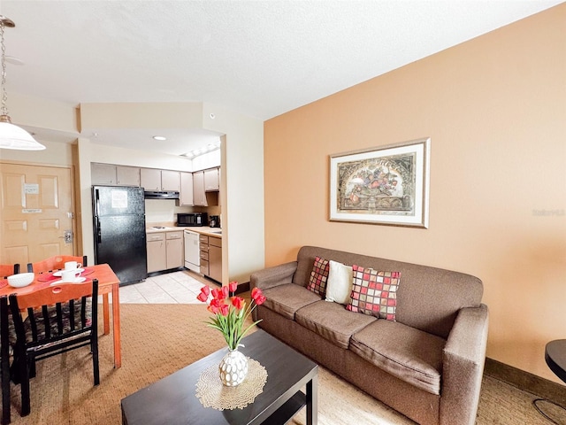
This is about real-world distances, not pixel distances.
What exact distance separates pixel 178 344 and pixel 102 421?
0.85m

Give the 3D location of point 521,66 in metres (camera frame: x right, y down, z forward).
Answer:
(1.72, -1.05, 1.69)

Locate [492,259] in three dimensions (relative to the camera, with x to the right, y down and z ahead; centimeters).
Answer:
(163, 37, 184)

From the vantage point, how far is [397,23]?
1.71 metres

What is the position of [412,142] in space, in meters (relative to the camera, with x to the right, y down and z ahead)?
(1.20, -0.64, 2.18)

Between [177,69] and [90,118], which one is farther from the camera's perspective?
[90,118]

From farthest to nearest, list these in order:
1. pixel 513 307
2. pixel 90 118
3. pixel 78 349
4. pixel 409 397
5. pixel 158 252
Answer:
1. pixel 158 252
2. pixel 90 118
3. pixel 78 349
4. pixel 513 307
5. pixel 409 397

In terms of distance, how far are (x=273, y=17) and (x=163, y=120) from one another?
208 cm

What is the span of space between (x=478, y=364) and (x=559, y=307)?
3.11 ft

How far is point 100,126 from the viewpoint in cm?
307

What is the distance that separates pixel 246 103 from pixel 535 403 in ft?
12.5

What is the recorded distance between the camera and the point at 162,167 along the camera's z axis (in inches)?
186

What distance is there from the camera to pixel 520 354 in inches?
68.5

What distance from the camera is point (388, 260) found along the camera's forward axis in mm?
2291

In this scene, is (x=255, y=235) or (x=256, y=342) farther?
(x=255, y=235)

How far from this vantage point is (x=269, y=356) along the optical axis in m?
1.48

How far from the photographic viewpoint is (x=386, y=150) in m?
2.34

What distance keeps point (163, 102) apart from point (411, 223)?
3.27m

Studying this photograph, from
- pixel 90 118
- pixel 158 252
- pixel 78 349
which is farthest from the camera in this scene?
pixel 158 252

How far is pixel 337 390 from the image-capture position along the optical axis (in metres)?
1.78

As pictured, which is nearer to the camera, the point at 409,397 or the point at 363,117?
the point at 409,397

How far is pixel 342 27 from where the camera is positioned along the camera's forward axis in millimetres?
1745

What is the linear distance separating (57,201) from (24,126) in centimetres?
118
